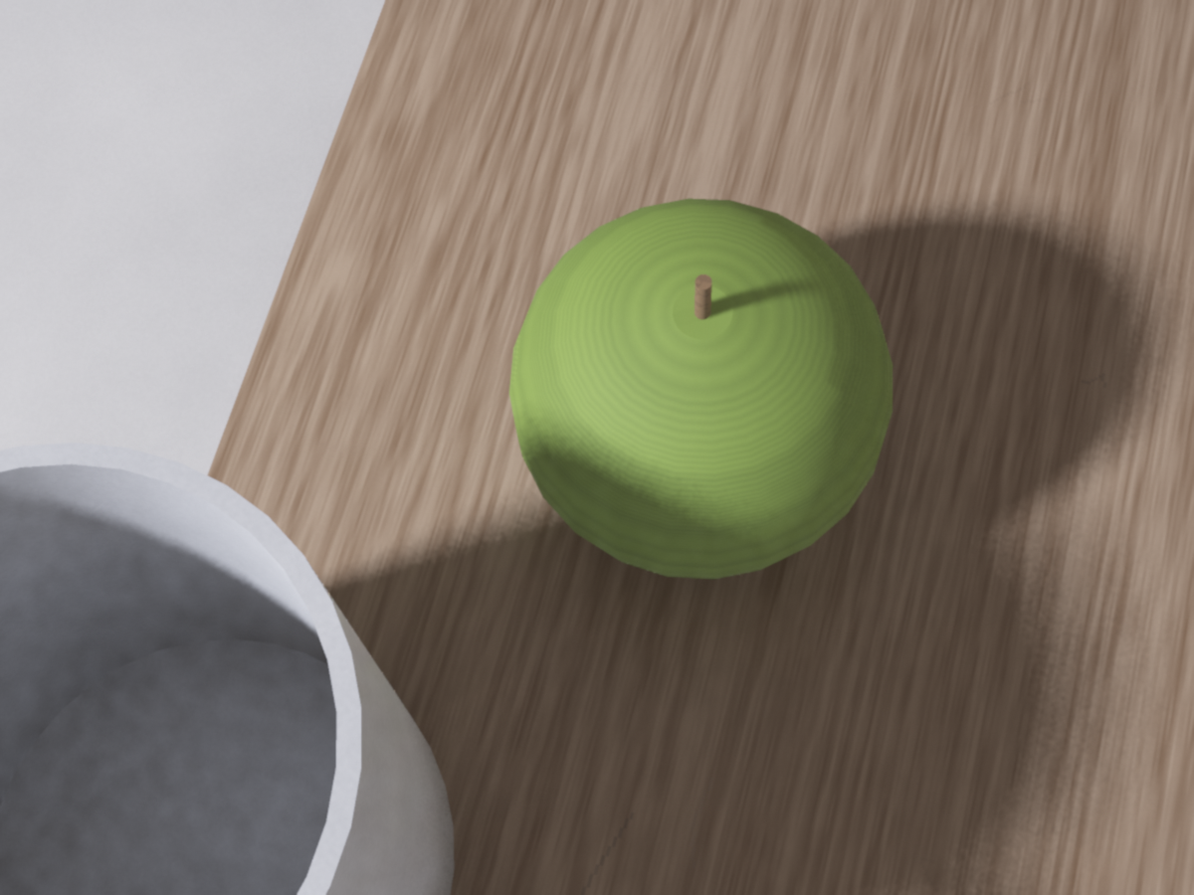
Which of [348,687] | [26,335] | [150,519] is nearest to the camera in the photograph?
[348,687]

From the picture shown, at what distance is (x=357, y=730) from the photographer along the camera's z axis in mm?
205

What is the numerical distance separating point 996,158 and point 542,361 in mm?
116

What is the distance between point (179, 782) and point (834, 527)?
0.123 metres

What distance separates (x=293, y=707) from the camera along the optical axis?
0.295m

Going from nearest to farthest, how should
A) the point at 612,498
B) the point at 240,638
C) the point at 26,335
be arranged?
the point at 612,498, the point at 240,638, the point at 26,335

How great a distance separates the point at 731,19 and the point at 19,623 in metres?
0.184

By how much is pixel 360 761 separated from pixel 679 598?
10.9cm

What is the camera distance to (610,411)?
0.852ft

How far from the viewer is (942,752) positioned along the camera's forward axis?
0.957ft

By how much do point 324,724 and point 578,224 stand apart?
10.8 cm

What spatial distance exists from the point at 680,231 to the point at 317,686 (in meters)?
0.102

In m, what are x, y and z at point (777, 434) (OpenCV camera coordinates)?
(0.027, -0.002, 0.258)

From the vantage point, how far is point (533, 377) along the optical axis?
0.271 m

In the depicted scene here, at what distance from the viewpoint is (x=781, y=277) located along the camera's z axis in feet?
0.863

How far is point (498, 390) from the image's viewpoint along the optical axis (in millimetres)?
320

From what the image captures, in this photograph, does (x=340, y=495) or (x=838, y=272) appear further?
(x=340, y=495)

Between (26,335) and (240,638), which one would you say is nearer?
(240,638)

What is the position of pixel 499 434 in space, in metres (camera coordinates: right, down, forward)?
(-0.018, -0.002, 0.317)

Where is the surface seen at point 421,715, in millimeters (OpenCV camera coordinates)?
(-31, 47, 298)

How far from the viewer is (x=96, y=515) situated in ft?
0.781

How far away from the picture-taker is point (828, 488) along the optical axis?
267 mm

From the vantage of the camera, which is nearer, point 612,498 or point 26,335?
point 612,498
